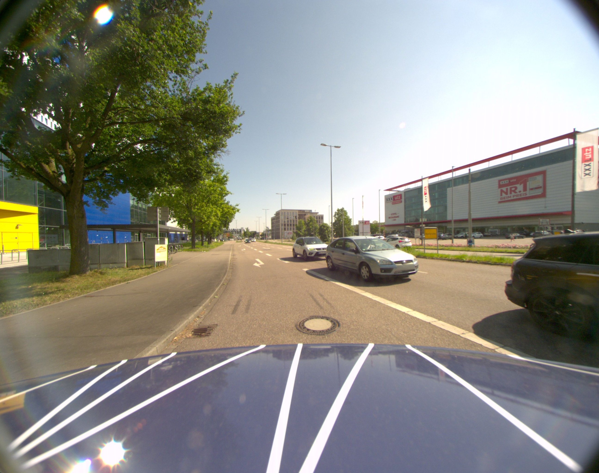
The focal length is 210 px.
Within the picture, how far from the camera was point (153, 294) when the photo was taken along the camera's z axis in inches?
241

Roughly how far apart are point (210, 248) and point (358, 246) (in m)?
28.8

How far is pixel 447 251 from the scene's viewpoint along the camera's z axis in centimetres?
2437

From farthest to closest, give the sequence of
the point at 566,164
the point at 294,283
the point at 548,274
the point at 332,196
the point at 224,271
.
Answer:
the point at 566,164
the point at 332,196
the point at 224,271
the point at 294,283
the point at 548,274

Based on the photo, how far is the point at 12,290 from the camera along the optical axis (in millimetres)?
6960

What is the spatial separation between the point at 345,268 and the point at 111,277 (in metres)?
9.24

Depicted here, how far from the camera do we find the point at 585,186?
1823 cm

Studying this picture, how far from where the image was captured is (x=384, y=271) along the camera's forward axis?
6.25m

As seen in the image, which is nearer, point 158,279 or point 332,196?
point 158,279

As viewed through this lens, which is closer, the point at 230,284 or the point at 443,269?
the point at 230,284

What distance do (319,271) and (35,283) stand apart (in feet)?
37.9

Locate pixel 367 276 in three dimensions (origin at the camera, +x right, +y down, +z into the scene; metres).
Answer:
(2.13, 1.19, 6.72)

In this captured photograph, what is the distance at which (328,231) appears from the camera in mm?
71483

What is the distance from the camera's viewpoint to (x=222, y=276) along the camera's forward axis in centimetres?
916

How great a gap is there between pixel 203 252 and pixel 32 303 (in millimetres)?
20885

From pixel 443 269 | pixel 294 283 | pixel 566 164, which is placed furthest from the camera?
pixel 566 164

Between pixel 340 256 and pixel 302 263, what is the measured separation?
5222 millimetres

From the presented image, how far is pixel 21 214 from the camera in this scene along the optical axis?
22519 mm

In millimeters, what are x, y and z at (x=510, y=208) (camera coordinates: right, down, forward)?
(69997, -10152, 70294)

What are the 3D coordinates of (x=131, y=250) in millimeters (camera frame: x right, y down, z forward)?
(-9282, 610, 11523)

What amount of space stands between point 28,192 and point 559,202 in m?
119

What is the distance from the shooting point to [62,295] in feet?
20.3
